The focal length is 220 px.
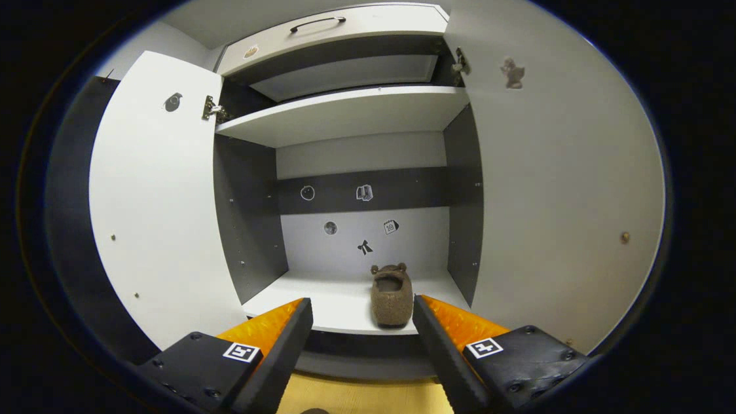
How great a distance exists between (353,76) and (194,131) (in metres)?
0.41

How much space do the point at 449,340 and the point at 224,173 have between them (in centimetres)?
46.8

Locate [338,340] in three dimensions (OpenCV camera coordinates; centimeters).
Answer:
(-8.0, 44.2, 49.4)

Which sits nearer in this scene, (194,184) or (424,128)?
(194,184)

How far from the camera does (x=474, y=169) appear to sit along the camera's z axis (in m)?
0.34

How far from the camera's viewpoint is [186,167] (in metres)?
0.25

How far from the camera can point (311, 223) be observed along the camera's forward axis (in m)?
0.62

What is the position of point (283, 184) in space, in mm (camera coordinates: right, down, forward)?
(-262, -80, 611)

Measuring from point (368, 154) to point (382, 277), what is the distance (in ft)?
1.23

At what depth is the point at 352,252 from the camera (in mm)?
612

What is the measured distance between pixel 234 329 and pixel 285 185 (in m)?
0.58

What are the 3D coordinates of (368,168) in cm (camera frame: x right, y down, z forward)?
(0.2, -12.2, 58.2)

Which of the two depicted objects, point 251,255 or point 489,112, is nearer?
point 489,112

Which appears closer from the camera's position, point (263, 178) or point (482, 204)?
point (482, 204)

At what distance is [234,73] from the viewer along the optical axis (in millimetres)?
289

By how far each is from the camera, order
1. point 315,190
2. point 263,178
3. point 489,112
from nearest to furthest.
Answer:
1. point 489,112
2. point 263,178
3. point 315,190

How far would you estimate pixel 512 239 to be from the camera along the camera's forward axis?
0.745ft

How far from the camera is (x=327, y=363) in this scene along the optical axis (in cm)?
38.5

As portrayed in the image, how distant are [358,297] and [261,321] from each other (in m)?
0.40

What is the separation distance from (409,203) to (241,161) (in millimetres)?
456

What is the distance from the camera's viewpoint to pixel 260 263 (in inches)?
18.96

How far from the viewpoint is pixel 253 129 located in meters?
0.36

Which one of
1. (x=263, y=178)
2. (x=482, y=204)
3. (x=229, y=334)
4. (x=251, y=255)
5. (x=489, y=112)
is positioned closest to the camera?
(x=229, y=334)
